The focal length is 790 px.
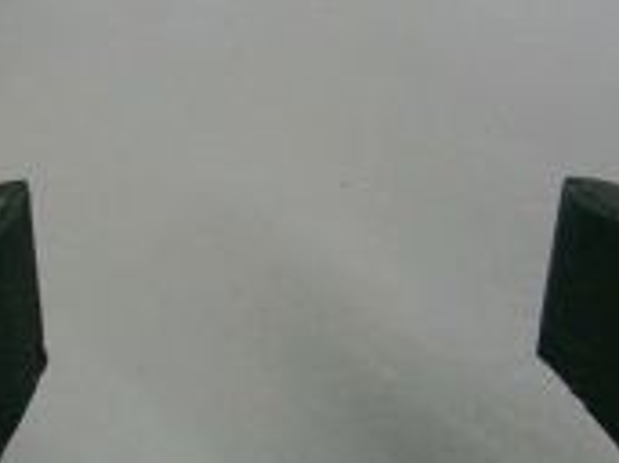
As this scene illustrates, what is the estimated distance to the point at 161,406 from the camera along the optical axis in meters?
0.15

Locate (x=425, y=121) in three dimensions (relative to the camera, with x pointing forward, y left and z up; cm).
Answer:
(18.4, -2.6, 2.5)

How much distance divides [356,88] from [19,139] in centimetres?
8.5

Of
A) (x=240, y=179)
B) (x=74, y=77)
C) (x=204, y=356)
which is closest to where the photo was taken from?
(x=204, y=356)

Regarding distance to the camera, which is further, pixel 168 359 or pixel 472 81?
pixel 472 81

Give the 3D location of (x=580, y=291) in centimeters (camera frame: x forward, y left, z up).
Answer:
(10.0, -3.3, -0.7)

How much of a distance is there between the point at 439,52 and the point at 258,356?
88 mm

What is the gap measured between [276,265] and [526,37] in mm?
84

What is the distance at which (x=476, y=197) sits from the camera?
0.17 m

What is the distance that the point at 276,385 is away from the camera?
153 millimetres

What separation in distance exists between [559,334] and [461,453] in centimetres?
4.6

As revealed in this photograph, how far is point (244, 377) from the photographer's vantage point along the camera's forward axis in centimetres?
15.4

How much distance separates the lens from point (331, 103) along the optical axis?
189 mm

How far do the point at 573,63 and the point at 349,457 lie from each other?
10.6cm

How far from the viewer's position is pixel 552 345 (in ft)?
0.35

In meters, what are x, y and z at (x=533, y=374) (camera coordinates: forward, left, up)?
(0.149, -0.041, -0.027)

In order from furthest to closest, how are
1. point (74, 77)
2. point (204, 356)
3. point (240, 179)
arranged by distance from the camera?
1. point (74, 77)
2. point (240, 179)
3. point (204, 356)

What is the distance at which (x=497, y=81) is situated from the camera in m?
0.19

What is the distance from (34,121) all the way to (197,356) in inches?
3.21

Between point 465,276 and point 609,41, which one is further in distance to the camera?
point 609,41

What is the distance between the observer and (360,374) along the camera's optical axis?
152 millimetres

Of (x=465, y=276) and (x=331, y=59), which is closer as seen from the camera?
(x=465, y=276)

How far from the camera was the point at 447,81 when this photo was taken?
0.621 ft
